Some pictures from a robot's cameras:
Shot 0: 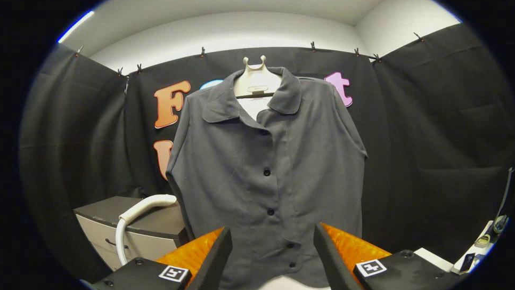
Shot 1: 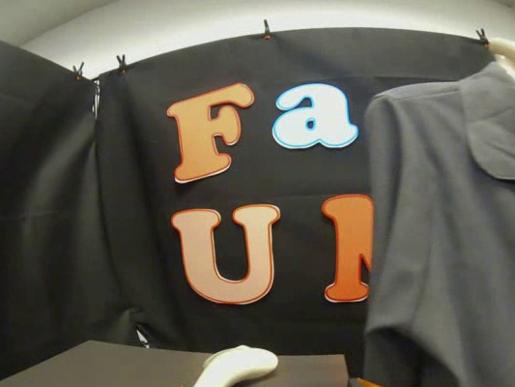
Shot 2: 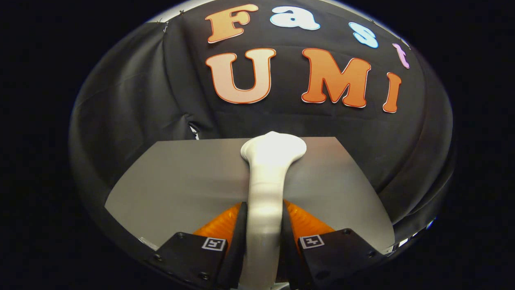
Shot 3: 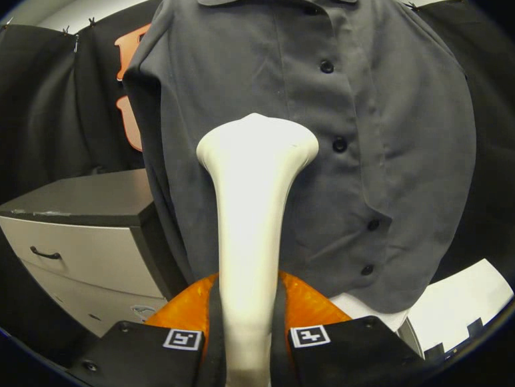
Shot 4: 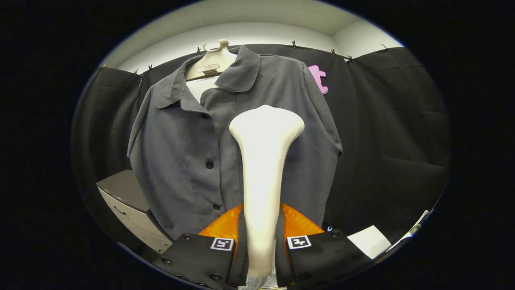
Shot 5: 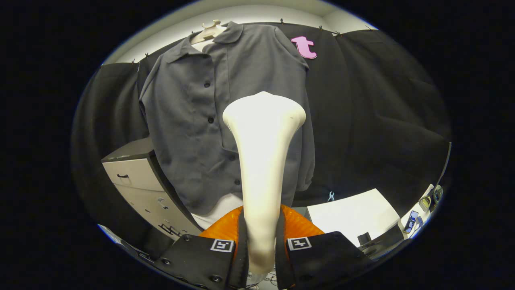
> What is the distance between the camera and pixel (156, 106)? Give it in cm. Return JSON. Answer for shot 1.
{"result_cm": 108.8}
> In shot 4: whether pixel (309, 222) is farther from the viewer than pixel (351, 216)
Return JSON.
{"result": false}
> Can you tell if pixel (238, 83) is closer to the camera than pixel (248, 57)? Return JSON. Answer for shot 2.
{"result": false}
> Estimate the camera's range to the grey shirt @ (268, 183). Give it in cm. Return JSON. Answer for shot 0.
{"result_cm": 36.4}
